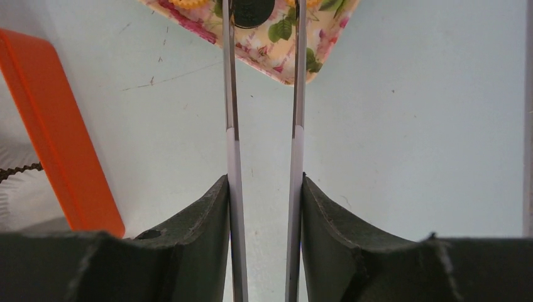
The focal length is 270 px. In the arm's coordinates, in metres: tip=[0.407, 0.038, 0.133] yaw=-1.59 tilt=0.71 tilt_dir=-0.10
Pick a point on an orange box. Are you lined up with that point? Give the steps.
Orange box: pixel (63, 145)
Going straight down, the gripper lands at: (257, 145)
Gap right in the picture ~ -0.156 m
Gap up in the picture ~ 0.009 m
Picture right, in the arm's axes = (cos(yaw), sin(yaw)) = (cos(-1.59), sin(-1.59)) = (-0.019, -1.000)
Picture up, in the arm's axes = (-sin(yaw), cos(yaw)) = (1.000, -0.019)
Move = gap right * picture right + gap up * picture up = -0.156 * (-0.019, -1.000) + 0.009 * (1.000, -0.019) = (0.012, 0.156) m
New position = tip + move = (0.407, 0.038) + (0.012, 0.156) = (0.419, 0.194) m
Distance to move = sqrt(0.012**2 + 0.156**2) = 0.156 m
Lined up (within 0.02 m)? 0.156 >= 0.02, so no
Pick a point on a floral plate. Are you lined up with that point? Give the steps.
Floral plate: pixel (276, 53)
Going straight down, the gripper lands at: (257, 145)
Gap right in the picture ~ 0.017 m
Gap up in the picture ~ 0.085 m
Picture right, in the arm's axes = (cos(yaw), sin(yaw)) = (cos(-1.59), sin(-1.59)) = (-0.019, -1.000)
Picture up, in the arm's axes = (-sin(yaw), cos(yaw)) = (1.000, -0.019)
Move = gap right * picture right + gap up * picture up = 0.017 * (-0.019, -1.000) + 0.085 * (1.000, -0.019) = (0.085, -0.019) m
New position = tip + move = (0.407, 0.038) + (0.085, -0.019) = (0.492, 0.019) m
Distance to move = sqrt(0.085**2 + (-0.019)**2) = 0.087 m
Lined up (within 0.02 m)? 0.087 >= 0.02, so no
